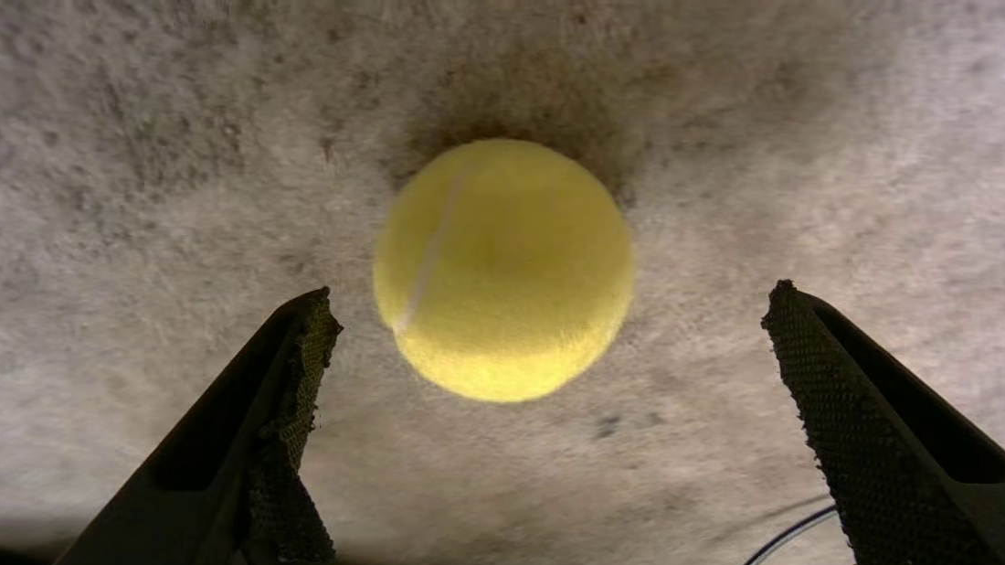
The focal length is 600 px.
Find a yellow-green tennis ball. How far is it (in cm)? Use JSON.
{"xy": [505, 252], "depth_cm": 12.7}
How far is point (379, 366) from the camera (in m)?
0.243
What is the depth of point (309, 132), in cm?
15.4
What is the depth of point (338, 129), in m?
0.154
